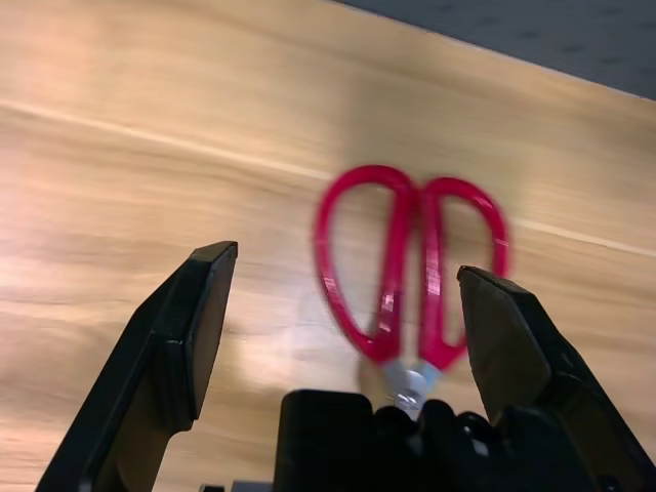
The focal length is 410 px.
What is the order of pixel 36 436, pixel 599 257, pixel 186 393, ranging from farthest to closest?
1. pixel 599 257
2. pixel 36 436
3. pixel 186 393

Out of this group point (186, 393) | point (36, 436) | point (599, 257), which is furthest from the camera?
point (599, 257)

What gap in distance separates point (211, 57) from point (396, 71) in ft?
0.28

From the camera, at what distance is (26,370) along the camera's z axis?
0.446 ft

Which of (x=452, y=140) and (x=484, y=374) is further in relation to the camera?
(x=452, y=140)

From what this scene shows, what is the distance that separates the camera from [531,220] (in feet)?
0.58

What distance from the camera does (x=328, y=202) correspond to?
16.3 centimetres

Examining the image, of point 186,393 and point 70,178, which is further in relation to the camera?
point 70,178

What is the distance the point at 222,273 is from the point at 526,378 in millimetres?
77

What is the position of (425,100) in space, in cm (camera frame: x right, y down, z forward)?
(4.7, -6.9, 18.7)

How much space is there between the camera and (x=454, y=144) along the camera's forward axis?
7.21 inches

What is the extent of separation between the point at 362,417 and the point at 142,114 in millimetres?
155

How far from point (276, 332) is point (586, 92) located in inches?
7.60

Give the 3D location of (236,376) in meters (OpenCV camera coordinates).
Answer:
(-0.032, 0.046, 0.146)

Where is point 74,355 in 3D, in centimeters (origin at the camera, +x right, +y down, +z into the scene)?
(-8.7, 3.7, 13.9)

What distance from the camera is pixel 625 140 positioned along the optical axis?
7.70 inches

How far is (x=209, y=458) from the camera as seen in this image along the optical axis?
0.453 ft

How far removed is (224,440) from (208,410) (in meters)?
0.01

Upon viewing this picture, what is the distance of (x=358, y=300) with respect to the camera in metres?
0.16

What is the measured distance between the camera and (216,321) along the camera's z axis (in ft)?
0.34

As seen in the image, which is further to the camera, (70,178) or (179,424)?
(70,178)

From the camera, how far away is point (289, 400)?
66 millimetres

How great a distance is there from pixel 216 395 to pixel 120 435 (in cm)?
8.5
